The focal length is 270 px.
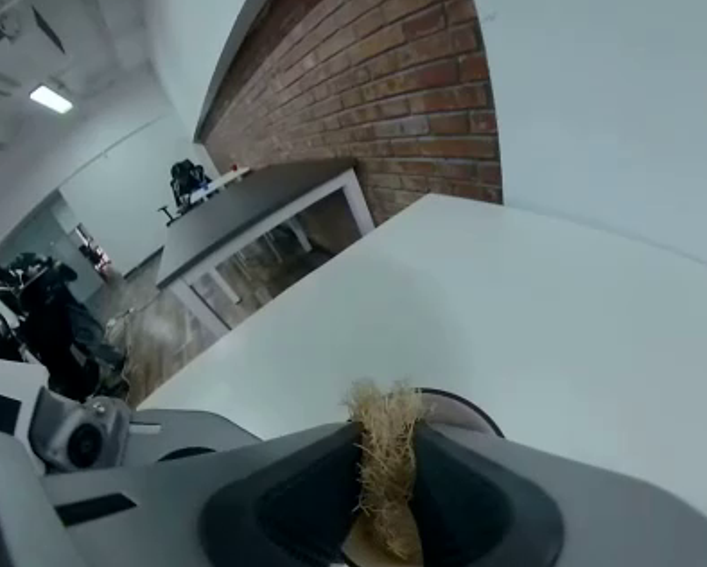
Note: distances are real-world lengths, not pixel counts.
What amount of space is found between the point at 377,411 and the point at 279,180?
1211mm

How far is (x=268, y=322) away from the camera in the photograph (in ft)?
1.166

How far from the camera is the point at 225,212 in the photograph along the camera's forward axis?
3.529ft

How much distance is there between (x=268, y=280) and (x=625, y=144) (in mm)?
2114

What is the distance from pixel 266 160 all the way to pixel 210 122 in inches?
56.00

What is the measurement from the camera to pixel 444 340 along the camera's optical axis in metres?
0.235

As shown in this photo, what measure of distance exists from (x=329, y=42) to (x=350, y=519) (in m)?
1.009

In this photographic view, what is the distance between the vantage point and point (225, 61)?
1.144 m

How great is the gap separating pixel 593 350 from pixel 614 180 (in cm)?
20.0

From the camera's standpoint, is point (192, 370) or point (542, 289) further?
point (192, 370)

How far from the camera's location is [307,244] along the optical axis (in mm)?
2161

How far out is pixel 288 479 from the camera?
0.209ft

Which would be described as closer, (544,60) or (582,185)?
(544,60)

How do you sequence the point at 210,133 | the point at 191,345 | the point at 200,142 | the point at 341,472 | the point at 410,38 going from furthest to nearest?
the point at 200,142, the point at 210,133, the point at 191,345, the point at 410,38, the point at 341,472

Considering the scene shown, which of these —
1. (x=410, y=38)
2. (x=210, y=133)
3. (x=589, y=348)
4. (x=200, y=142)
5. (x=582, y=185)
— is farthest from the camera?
(x=200, y=142)

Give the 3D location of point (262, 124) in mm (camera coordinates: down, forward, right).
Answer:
(-943, 1481, -559)

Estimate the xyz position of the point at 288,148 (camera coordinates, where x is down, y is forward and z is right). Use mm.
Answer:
(-735, 1395, -369)

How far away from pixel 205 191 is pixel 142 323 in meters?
1.608

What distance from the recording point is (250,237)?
0.853 meters

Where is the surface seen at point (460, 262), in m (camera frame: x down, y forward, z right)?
(-0.025, 0.302, 0.125)

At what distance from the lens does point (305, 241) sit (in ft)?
7.036

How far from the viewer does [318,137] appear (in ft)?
3.526

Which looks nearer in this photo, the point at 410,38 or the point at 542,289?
the point at 542,289
